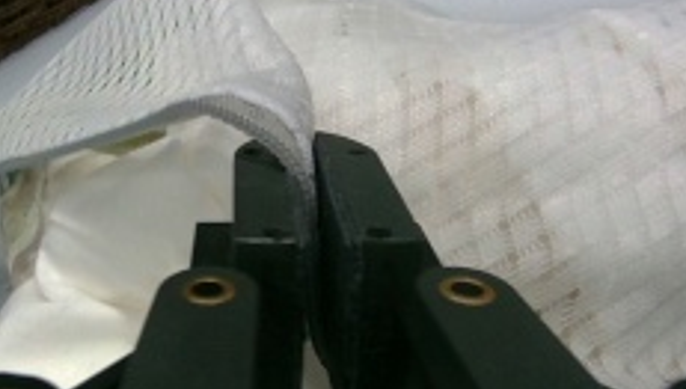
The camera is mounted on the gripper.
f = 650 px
Q: Which is nearer to the camera, would you say: point (399, 331) or point (435, 146)?
A: Point (399, 331).
Q: Estimate depth: point (253, 215).
A: Approximately 81 millimeters.
Q: Nearer to camera: point (301, 304), or point (141, 161)?
A: Point (301, 304).
